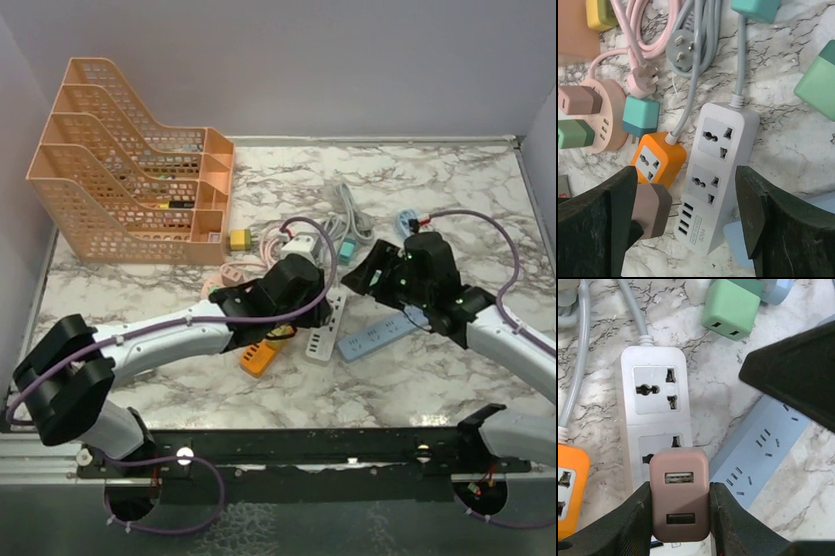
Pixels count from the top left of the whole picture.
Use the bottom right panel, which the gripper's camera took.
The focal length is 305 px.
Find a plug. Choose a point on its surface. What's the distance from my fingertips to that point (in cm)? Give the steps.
Where the fingertips would meet: at (682, 488), depth: about 14.9 cm
Plug: at (679, 489), depth: about 13.2 cm
Ahead = object depth - fingertip depth = 13.2 - 14.9 = -1.7 cm
Right of the fingertips: about -0.1 cm
Down from the fingertips: about -0.2 cm
Distance = sqrt(ahead^2 + right^2 + down^2) = sqrt((-1.7)^2 + (-0.1)^2 + (-0.2)^2) = 1.7 cm
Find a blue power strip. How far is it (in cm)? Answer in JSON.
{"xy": [758, 451], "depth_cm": 25.9}
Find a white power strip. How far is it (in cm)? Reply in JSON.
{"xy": [653, 395], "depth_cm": 21.8}
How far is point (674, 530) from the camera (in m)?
0.13
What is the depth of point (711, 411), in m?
0.27
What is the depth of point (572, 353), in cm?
22.4
